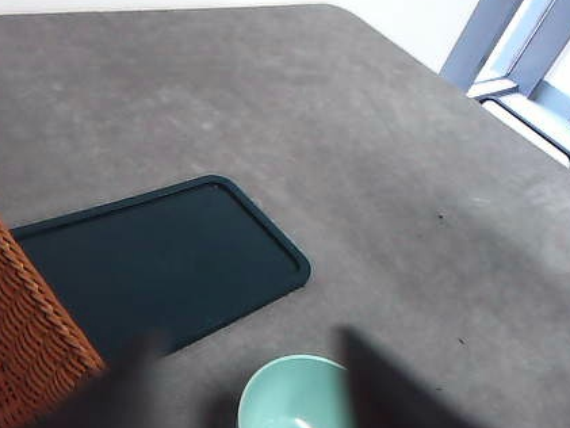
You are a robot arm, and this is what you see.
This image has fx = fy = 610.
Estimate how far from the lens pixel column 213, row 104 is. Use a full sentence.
The camera is separated from pixel column 213, row 104 by 781 mm.
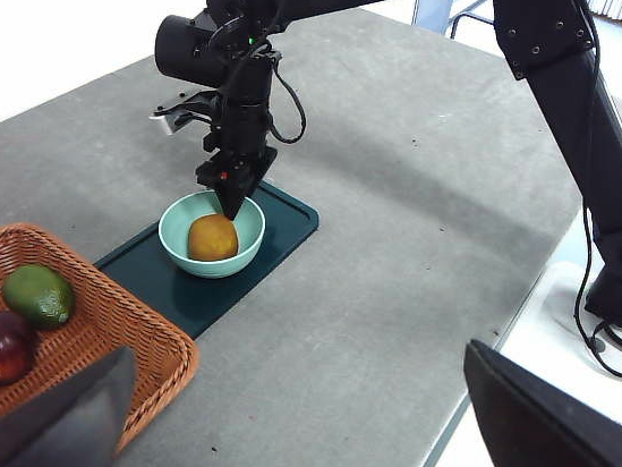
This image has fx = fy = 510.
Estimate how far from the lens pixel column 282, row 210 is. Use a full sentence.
The camera is separated from pixel column 282, row 210 by 691 mm.
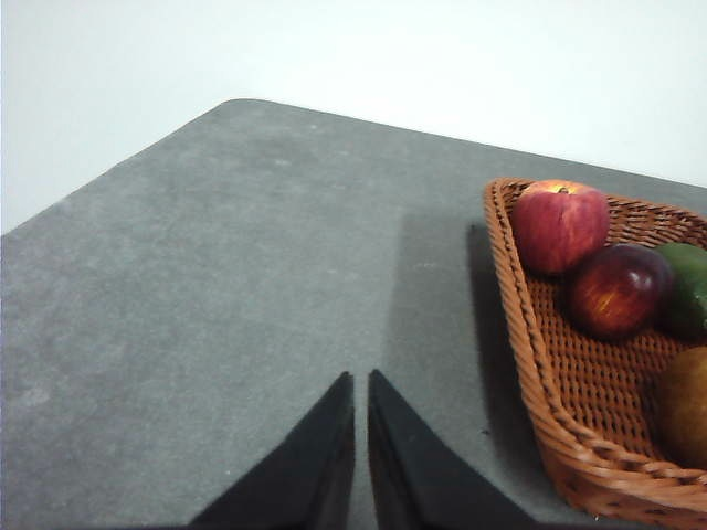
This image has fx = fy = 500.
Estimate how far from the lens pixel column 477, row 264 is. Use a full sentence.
The camera is separated from pixel column 477, row 264 by 421 mm.
